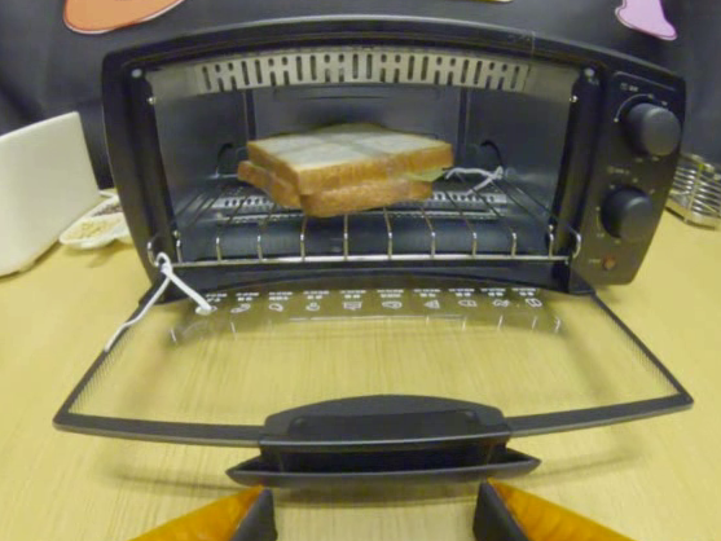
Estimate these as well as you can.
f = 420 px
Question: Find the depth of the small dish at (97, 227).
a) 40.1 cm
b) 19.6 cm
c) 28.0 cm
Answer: a

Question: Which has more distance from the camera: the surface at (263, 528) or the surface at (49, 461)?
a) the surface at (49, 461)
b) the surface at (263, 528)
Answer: a

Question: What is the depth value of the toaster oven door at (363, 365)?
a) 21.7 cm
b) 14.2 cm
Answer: a

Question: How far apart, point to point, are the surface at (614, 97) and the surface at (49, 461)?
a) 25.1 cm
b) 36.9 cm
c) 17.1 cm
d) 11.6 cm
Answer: b

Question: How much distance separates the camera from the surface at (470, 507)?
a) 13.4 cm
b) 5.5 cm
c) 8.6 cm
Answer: a

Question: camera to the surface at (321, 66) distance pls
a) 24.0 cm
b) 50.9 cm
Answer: a

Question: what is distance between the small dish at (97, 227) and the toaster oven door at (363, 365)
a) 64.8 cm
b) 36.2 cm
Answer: b

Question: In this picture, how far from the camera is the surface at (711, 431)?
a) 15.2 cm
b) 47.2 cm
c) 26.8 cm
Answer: a

